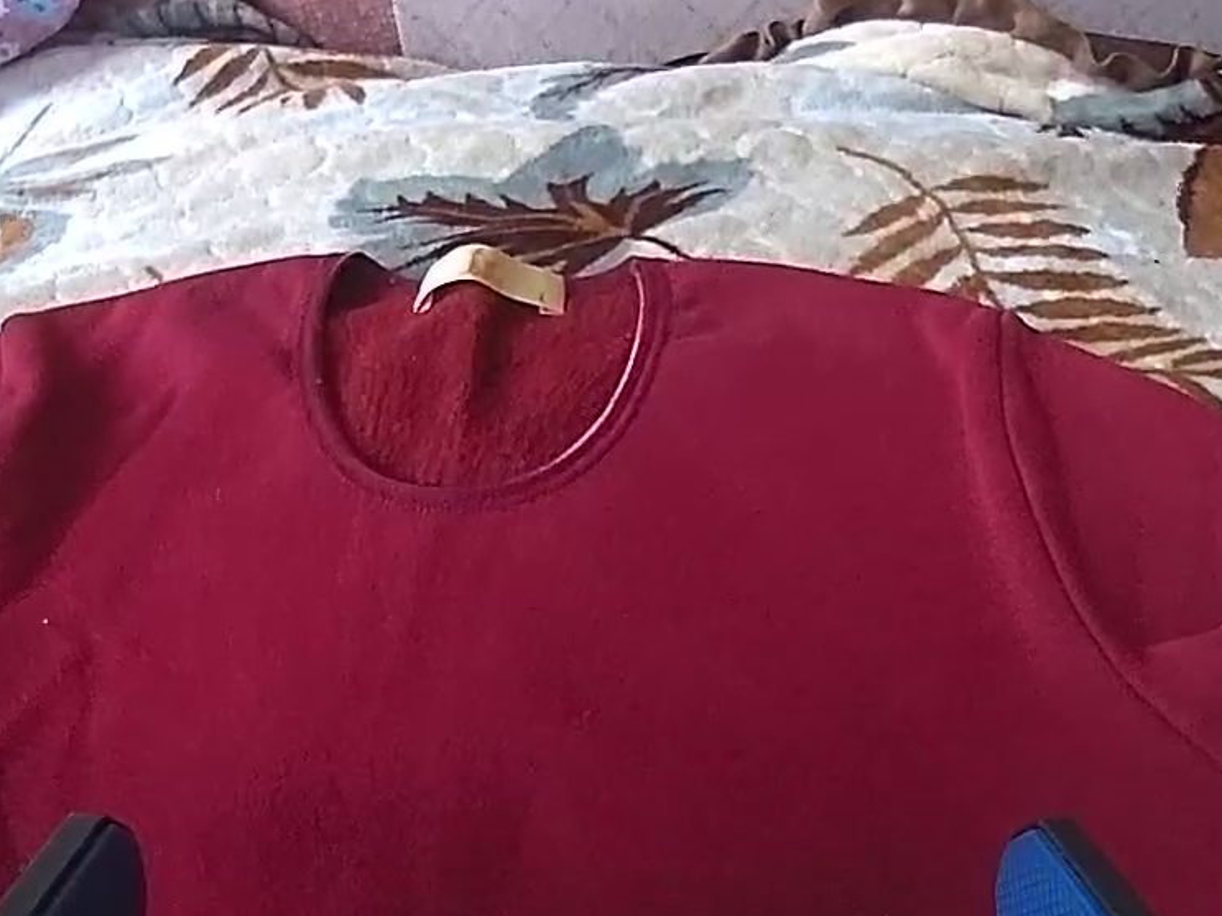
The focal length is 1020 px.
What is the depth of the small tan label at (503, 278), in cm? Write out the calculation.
Physical size ≈ 4.4 cm
Edge pixels: (424, 277), (563, 280)
Size in the image = √((563 − 424)² + (280 − 277)²) = 139 px
Distance from the camera = focal length × physical size / size in the image = 1020 × 4.4 / 139 = 32.3 cm
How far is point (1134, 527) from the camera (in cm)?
23.1
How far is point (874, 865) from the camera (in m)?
0.184
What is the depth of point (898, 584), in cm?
22.8
